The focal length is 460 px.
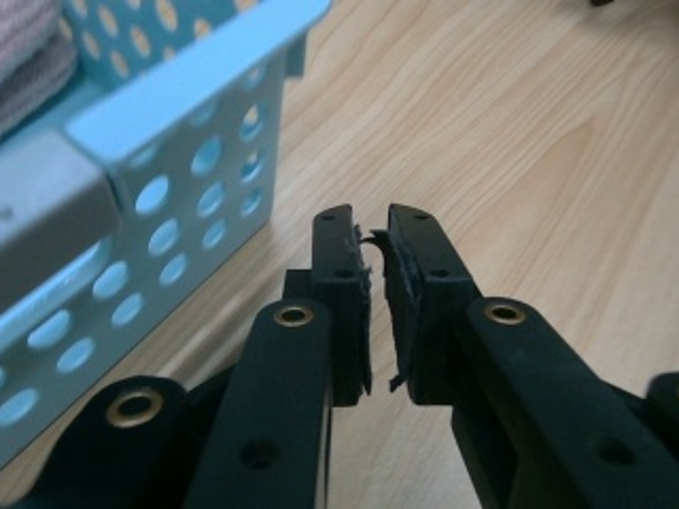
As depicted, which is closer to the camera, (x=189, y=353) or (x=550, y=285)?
(x=189, y=353)

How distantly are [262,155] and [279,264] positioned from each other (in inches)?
1.58

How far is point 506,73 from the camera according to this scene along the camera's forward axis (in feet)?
0.74

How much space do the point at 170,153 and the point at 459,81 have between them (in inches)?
6.59

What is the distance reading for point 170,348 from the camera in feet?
0.43

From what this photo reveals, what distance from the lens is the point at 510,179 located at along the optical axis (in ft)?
0.61

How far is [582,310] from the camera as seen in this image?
15.6cm

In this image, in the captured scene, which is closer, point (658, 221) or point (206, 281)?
point (206, 281)

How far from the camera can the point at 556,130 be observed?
0.21 metres

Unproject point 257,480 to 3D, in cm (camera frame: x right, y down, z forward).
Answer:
(-0.8, 2.4, 4.8)

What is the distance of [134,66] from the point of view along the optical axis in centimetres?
15.6

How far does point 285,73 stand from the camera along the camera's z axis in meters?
0.11

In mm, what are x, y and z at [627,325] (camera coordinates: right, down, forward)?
(97, 24, 155)

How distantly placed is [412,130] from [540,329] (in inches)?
5.45

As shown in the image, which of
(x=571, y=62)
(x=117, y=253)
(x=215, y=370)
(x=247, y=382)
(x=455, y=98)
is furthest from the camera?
(x=571, y=62)

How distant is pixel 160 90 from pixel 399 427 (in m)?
0.10

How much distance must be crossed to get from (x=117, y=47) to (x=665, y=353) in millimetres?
209

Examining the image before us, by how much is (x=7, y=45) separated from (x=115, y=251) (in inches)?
4.12

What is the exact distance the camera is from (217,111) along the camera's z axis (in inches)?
3.69

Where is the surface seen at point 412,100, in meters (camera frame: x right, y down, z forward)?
(0.033, -0.068, 0.205)

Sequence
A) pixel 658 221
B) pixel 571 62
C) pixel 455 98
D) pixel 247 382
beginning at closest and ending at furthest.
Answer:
pixel 247 382 → pixel 658 221 → pixel 455 98 → pixel 571 62

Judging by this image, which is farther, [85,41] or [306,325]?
[85,41]

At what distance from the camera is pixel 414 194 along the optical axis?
17.5 centimetres
